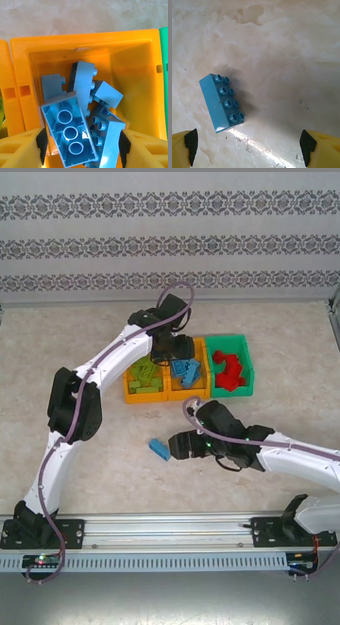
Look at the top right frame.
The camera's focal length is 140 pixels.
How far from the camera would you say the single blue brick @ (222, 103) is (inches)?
5.8 inches.

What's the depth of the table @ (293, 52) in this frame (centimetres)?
15.0 centimetres.

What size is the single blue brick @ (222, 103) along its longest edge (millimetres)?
63 millimetres.

